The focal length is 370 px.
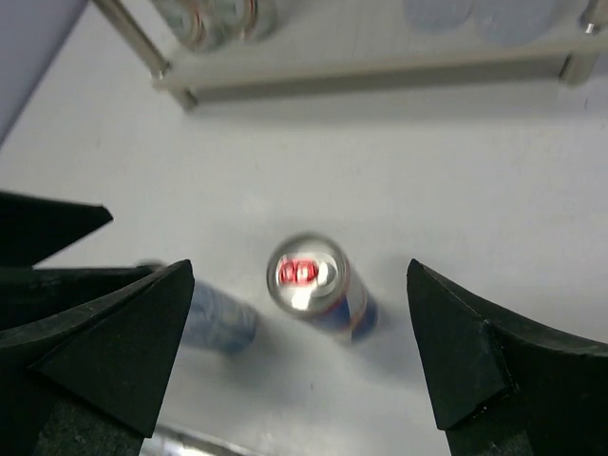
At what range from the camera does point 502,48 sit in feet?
1.09

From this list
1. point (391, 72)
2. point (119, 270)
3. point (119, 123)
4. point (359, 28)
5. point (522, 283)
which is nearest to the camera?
point (119, 270)

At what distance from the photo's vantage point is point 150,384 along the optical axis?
113 millimetres

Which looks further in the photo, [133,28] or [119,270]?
[133,28]

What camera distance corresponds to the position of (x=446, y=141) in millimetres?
381

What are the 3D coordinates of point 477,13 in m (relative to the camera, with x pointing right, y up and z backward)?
(0.159, 0.204, -0.355)

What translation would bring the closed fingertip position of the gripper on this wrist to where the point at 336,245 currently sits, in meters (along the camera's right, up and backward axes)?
(0.020, 0.007, -0.077)

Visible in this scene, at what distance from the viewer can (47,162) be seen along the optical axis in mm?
567

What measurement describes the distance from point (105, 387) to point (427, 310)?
94 millimetres

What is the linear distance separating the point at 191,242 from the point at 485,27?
37.2 cm

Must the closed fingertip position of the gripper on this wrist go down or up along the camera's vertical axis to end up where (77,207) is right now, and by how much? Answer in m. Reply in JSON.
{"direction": "up", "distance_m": 0.031}

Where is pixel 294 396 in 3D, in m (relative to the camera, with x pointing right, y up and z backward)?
(-0.015, -0.149, -0.325)

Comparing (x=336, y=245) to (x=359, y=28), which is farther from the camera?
(x=359, y=28)

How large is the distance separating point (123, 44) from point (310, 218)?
512 millimetres

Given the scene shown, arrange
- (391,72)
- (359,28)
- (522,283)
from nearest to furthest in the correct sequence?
(522,283) < (359,28) < (391,72)

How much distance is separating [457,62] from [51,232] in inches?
14.41

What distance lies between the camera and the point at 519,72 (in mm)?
388

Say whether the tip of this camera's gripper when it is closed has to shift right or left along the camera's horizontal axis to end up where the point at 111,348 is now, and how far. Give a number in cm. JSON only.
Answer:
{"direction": "left", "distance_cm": 4.5}

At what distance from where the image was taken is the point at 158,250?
43.5 cm

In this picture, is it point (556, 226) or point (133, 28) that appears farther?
point (133, 28)

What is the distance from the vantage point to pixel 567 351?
6.2 centimetres

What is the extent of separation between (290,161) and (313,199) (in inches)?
2.40

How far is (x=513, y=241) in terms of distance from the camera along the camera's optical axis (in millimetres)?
323

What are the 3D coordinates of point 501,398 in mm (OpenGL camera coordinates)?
(38, -35, -74)

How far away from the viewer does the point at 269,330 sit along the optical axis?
35.6 centimetres

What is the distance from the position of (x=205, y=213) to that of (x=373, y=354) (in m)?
0.25

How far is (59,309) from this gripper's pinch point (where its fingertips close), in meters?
0.12
